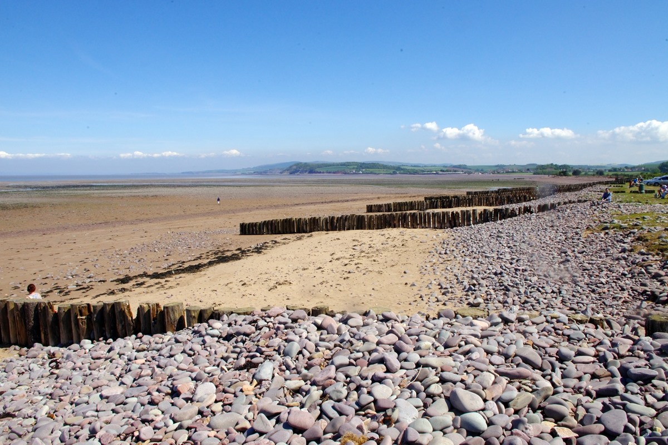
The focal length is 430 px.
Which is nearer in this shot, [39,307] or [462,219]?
[39,307]

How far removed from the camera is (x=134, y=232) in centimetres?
2377

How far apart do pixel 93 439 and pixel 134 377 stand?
1444mm

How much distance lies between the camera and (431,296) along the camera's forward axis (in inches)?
385

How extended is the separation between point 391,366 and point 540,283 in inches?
255

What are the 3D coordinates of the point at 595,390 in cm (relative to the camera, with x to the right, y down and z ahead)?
(284, 182, 465)

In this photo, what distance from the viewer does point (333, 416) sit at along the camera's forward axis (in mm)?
4512

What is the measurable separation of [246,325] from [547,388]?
4.37 metres

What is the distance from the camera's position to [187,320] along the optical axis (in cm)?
761

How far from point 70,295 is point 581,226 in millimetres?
17489

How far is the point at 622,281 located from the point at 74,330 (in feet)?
38.3

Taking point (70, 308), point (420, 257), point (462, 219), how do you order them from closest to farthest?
1. point (70, 308)
2. point (420, 257)
3. point (462, 219)

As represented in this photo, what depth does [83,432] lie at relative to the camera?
4.84 m

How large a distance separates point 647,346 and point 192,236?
1996 cm

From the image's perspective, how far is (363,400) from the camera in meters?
4.62

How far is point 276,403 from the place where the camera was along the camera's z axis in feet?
16.1

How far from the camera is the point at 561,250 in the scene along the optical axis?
42.4ft

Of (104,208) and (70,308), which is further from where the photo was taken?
(104,208)

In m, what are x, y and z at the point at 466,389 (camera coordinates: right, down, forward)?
(1.44, 1.81, 4.64)

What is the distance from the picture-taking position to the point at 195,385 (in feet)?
18.1

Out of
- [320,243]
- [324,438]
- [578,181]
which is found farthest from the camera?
[578,181]

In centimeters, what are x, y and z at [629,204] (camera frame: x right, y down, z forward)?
(1464, -87, 2119)

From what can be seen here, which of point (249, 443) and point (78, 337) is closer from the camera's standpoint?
point (249, 443)
